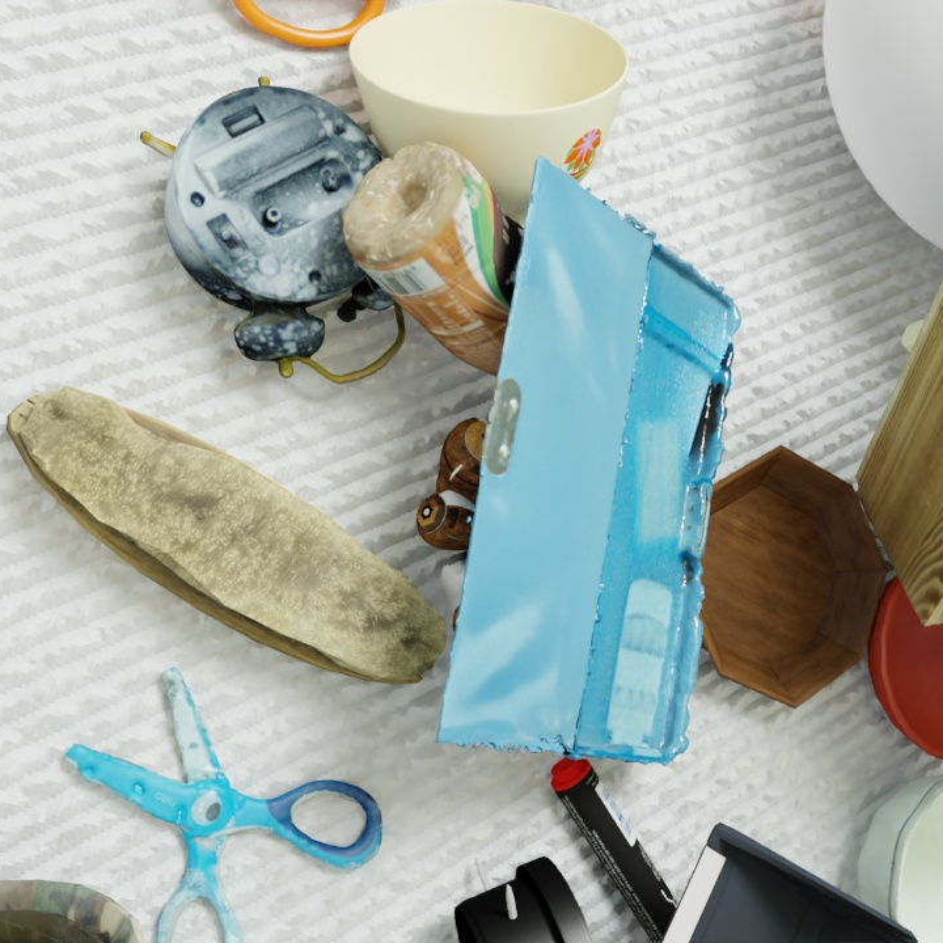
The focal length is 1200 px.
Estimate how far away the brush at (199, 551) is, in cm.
48.5
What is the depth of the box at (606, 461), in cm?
51.6
